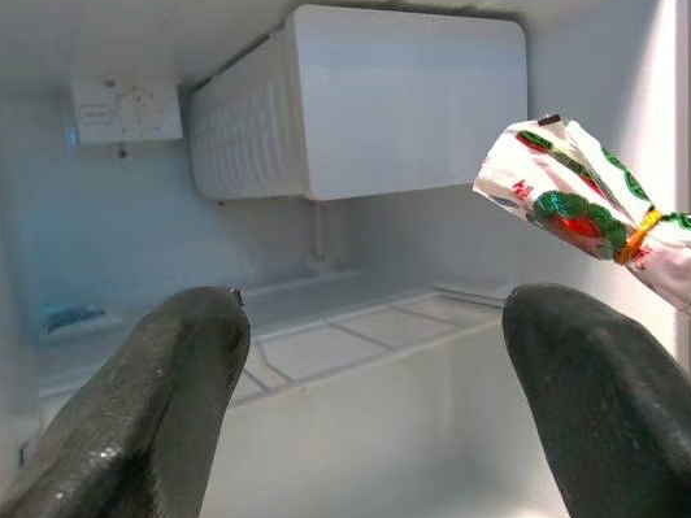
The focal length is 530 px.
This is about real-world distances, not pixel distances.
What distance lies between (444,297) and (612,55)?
8.72 inches

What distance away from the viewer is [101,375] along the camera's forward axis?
6.7 centimetres

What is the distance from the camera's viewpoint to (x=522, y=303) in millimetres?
96

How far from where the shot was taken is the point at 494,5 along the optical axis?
0.331 meters

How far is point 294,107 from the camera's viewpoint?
29.0 centimetres

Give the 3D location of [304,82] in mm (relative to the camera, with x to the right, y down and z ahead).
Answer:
(-22, -94, 279)

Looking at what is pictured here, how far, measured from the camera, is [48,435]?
6.0 centimetres

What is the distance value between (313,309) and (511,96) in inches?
9.00

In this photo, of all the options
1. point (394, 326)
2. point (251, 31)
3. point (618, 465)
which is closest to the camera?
point (618, 465)

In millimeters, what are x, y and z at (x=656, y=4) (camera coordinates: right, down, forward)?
(177, -145, 303)

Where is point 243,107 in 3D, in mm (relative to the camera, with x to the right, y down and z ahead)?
(-69, -102, 354)

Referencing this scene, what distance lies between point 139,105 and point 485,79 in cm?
26.1

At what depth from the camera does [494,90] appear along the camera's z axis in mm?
350

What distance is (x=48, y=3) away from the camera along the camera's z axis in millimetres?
243

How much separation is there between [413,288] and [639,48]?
25.6cm

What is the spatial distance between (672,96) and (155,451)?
342 millimetres

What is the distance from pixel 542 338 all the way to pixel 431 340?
0.293m

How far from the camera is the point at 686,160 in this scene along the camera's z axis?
30.6 cm

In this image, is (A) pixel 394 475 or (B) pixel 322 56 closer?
(B) pixel 322 56

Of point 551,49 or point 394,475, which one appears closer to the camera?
point 551,49

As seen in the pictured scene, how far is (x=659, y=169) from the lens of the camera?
1.032ft

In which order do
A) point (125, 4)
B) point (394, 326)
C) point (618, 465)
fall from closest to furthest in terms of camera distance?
point (618, 465) → point (125, 4) → point (394, 326)

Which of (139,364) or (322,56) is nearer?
(139,364)
